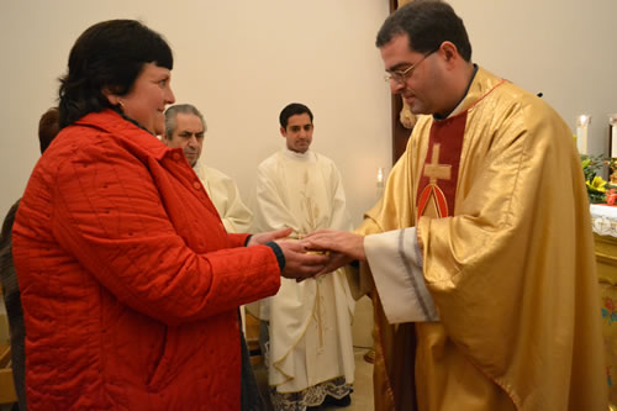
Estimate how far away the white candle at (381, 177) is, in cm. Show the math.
Edge pixels: (381, 167), (380, 187)
Real size ≈ 18.3 cm
Size in the image = sqrt((381 - 380)^2 + (187 - 167)^2) = 20 px
Focal length ≈ 430 px
Depth = focal length * real size / size in the image = 430 * 18.3 / 20 = 393.4 cm
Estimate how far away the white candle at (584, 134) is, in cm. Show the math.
Edge pixels: (584, 114), (581, 154)
Real size ≈ 25.5 cm
Size in the image = sqrt((584 - 581)^2 + (154 - 114)^2) = 40 px
Depth = focal length * real size / size in the image = 430 * 25.5 / 40 = 274.1 cm
